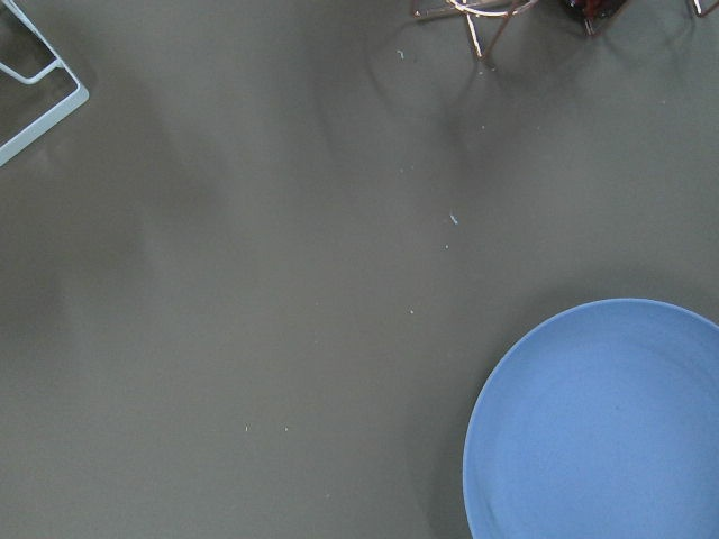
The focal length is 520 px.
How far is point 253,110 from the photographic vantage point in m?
0.375

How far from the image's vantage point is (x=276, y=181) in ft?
1.215

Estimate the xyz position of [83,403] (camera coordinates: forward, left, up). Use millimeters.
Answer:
(348, 184, -88)

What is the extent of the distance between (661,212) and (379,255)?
211mm

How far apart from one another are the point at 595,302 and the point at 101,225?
33.9cm

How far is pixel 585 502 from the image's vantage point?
1.161ft

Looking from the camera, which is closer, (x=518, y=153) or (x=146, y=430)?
(x=146, y=430)

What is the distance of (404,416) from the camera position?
35.8 cm

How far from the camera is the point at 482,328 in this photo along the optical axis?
0.368 metres

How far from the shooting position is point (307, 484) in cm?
35.0

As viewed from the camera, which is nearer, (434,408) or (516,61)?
(434,408)

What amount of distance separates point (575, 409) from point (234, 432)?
0.767 feet

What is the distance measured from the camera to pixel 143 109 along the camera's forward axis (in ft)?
1.216

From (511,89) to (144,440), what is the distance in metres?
0.358

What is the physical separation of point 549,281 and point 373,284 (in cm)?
12.7

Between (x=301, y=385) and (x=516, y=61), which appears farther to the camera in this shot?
(x=516, y=61)

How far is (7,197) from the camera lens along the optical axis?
35.9 centimetres

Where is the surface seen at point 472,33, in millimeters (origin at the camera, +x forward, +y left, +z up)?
(390, -84, 179)

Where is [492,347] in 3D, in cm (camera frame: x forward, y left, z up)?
(36.7, -9.3, -5.3)

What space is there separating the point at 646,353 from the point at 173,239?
1.110ft

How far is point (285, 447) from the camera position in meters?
0.352
